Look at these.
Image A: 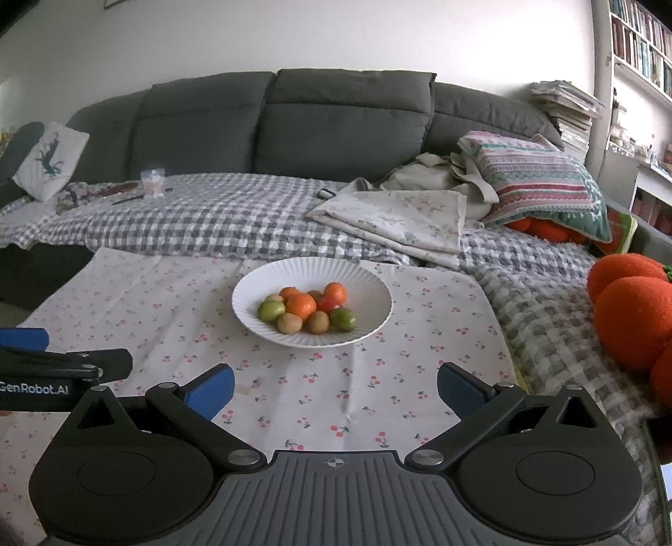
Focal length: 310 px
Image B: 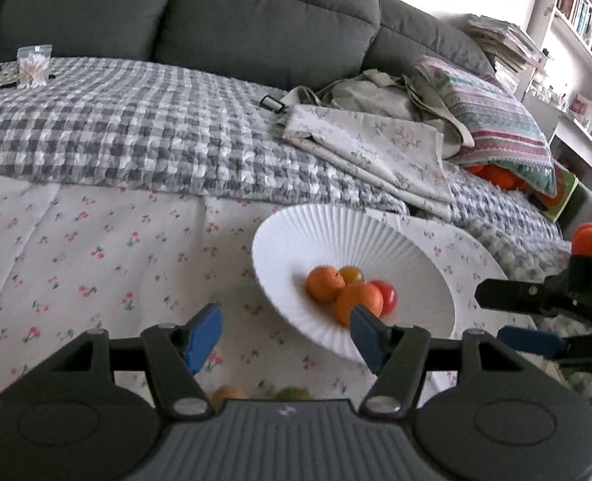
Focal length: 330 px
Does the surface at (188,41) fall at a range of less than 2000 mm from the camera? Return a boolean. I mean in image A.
true

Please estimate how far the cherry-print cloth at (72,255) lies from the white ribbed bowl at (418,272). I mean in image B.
370 mm

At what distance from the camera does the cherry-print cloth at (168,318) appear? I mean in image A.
417 mm

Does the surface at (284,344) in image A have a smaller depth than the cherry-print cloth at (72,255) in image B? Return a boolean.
false

